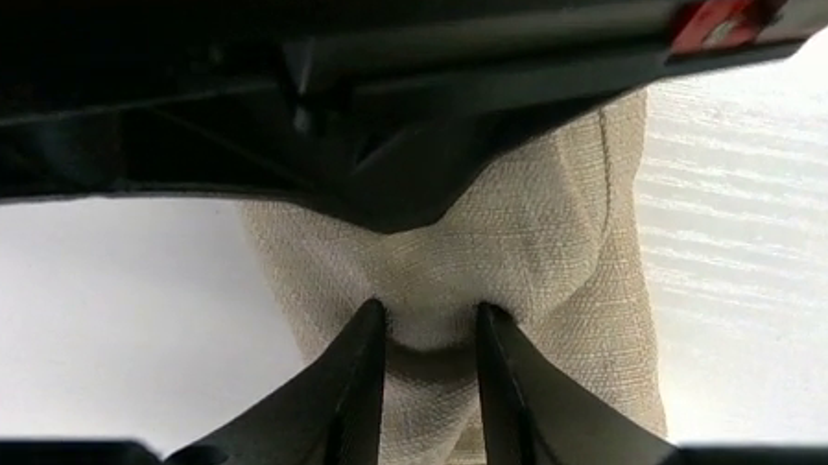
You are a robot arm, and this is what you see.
Looking at the image, how far left or right of the fingertips is the cloth at [537, 240]? Answer in inches. Digits only. Count right as positive.
=> +0.8
Depth estimate for the cloth at [537, 240], please. Answer in inches. Digits only.
=> 5.4
